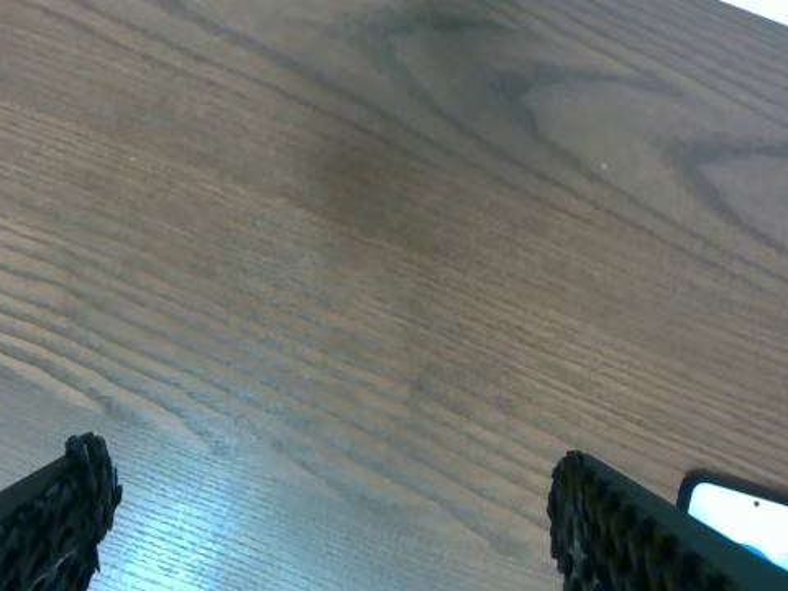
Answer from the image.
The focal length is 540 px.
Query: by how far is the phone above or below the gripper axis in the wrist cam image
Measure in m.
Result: 0.162 metres down.
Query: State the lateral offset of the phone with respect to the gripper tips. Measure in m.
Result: 0.234 metres to the right.
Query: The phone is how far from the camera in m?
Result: 0.286 metres.
